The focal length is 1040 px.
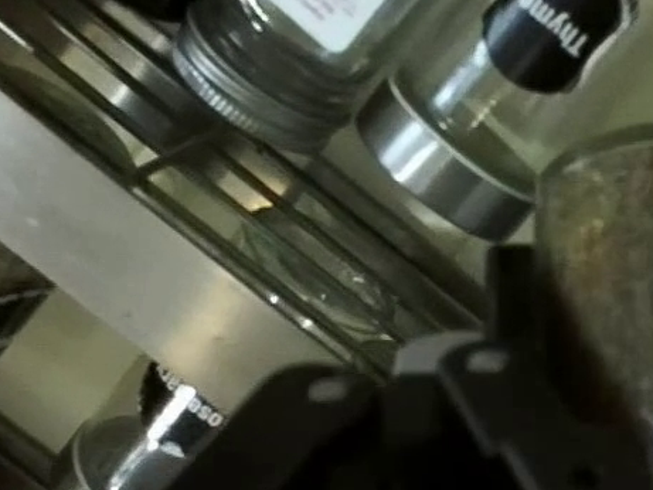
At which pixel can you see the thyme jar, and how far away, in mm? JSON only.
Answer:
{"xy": [553, 30], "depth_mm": 198}

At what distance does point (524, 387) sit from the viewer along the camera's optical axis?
4.62 inches

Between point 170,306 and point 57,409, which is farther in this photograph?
point 57,409

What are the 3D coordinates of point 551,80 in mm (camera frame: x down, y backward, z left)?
(-33, -202, -45)

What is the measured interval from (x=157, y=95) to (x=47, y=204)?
0.067 meters

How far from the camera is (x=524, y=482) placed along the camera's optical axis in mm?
94

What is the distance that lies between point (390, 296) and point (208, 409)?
0.050 m

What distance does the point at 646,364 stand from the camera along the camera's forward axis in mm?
133

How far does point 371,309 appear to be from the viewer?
0.242 metres

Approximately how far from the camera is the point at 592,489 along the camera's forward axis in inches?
3.63

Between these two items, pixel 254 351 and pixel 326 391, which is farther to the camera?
pixel 254 351

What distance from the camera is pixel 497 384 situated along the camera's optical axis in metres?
0.119

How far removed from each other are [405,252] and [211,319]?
0.087 m

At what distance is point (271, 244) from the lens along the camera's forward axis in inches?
9.27

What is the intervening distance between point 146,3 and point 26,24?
3.5cm

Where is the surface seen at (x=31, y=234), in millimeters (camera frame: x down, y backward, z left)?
(-2, -205, 54)

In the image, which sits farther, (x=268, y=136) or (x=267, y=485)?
(x=268, y=136)

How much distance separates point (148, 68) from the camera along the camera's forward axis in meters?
0.272
